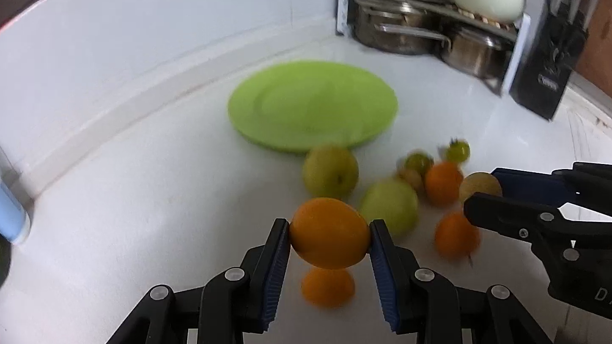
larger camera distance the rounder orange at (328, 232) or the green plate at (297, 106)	The green plate
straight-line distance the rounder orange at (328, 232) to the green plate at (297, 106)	26 cm
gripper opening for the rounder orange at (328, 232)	4 cm
